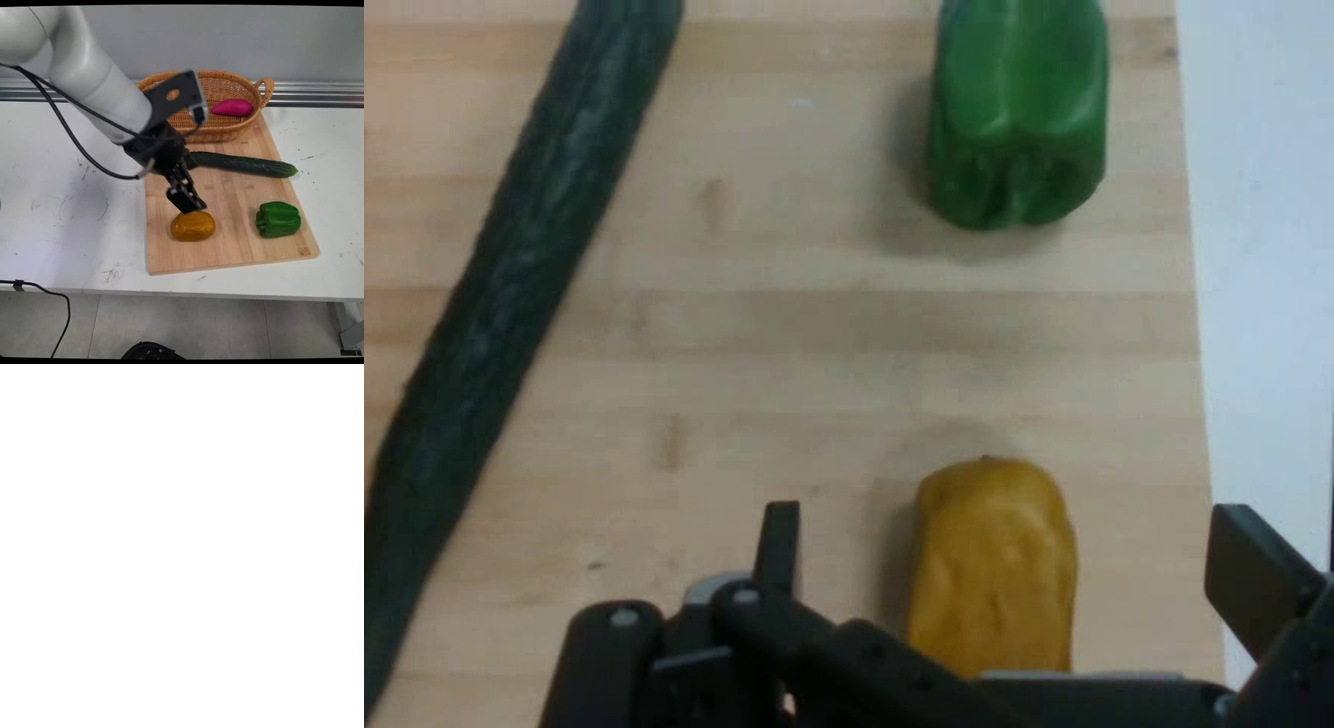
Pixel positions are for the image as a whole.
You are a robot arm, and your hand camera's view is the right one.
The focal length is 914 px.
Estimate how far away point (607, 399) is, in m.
0.345
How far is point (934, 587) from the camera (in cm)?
27.5
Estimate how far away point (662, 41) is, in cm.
35.5
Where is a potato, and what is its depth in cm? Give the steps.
Pixel: (997, 560)
Endpoints: (912, 562), (1077, 573)
Apparent size = √((1077 - 912)² + (573 - 562)²) = 165 px
Real size ≈ 4.9 cm
Depth = focal length × real size / apparent size = 914 × 4.9 / 165 = 27.1 cm
